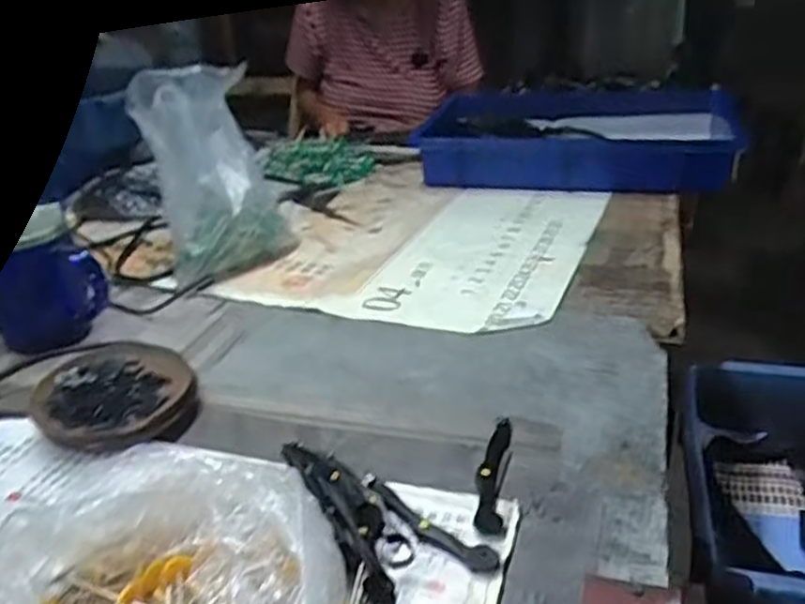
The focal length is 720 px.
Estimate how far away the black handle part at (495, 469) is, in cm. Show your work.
Opposite edges: (500, 418), (490, 536)
Physical size: about 7.7 cm
Size in pixels = sqrt((500 - 490)^2 + (536 - 418)^2) = 118 px
Distance = focal length * physical size / size in pixels = 720 * 7.7 / 118 = 47.0 cm
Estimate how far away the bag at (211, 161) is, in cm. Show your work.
Opposite edges: (177, 67), (237, 273)
Physical size: about 24.3 cm
Size in pixels = sqrt((237 - 177)^2 + (273 - 67)^2) = 215 px
Distance = focal length * physical size / size in pixels = 720 * 24.3 / 215 = 81.4 cm
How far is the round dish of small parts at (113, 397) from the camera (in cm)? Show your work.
Opposite edges: (34, 423), (192, 368)
Physical size: about 13.1 cm
Size in pixels = sqrt((192 - 34)^2 + (423 - 368)^2) = 167 px
Distance = focal length * physical size / size in pixels = 720 * 13.1 / 167 = 56.5 cm
